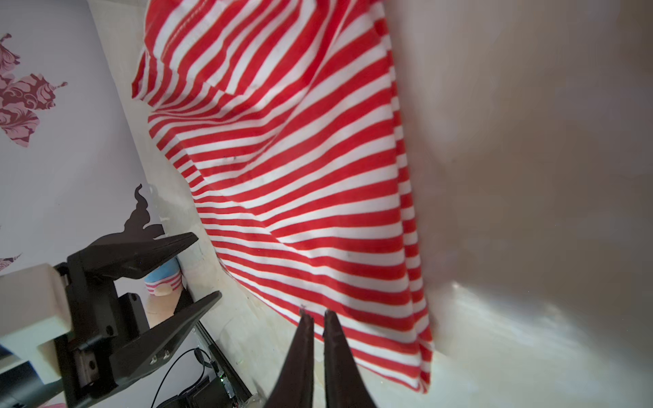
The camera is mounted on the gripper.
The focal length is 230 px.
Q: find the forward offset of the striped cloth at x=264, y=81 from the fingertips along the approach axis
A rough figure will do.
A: 2 in along the approach axis.
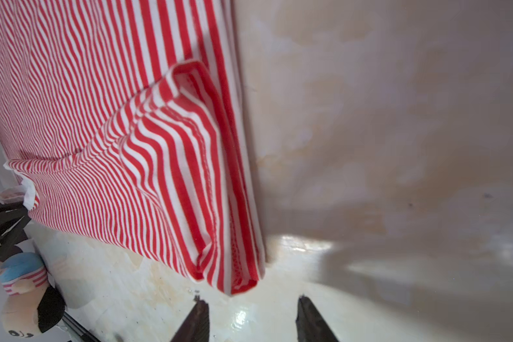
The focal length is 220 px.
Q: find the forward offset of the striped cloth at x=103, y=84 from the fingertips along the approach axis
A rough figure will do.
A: 4 in along the approach axis.
